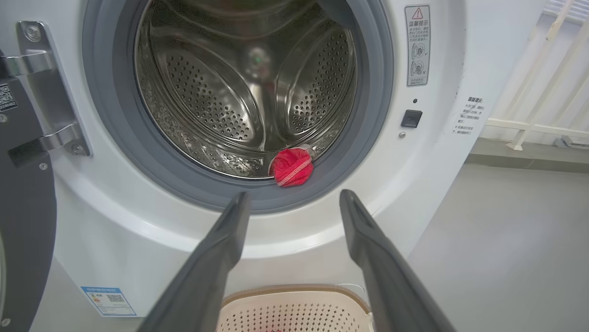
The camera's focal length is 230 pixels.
depth from camera for point (514, 217)
(Unit: cm) Digits only.
Answer:
96
How long would a straight line from point (214, 80) to point (259, 25) be in cm? Digits only.
Answer:
18
I need the actual distance from point (509, 173) to point (547, 69), not the on-screen one. (Unit: cm) Digits only.
Answer:
61
How far is point (151, 136) from where the picture was taken in cm? Digits only.
Answer:
32
